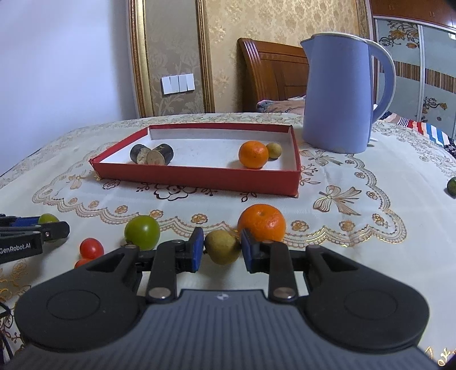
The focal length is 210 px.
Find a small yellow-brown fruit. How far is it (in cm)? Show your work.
Pixel: (222, 250)
Endpoints: (221, 229), (224, 265)
Apparent size = √((224 - 221)² + (265 - 229)²) = 36 px
Physical size ≈ 2.5 cm
Depth = focal length × physical size / apparent size = 210 × 2.5 / 36 = 14.6 cm
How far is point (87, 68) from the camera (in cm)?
79.1
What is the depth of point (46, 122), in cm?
76.3
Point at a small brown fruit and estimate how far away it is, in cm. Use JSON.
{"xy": [274, 150], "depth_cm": 33.2}
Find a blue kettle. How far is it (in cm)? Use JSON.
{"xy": [339, 94], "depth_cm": 32.6}
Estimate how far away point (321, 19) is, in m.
1.41
